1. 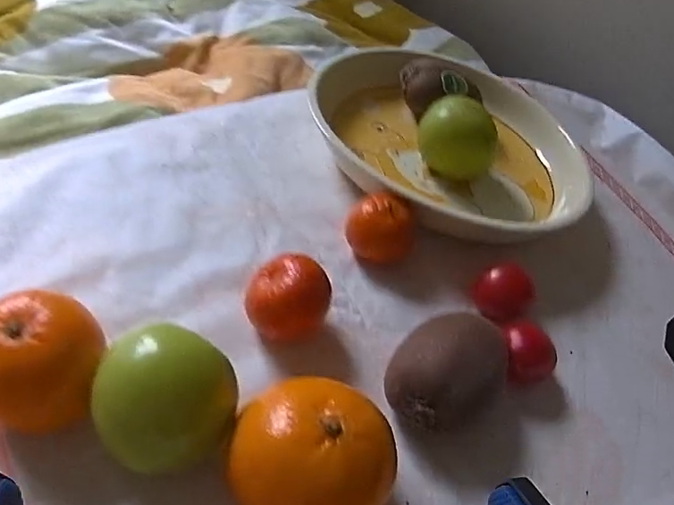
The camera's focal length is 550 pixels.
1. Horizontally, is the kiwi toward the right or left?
right
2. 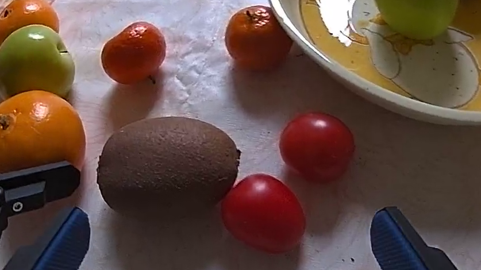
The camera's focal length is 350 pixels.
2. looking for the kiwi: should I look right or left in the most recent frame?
left
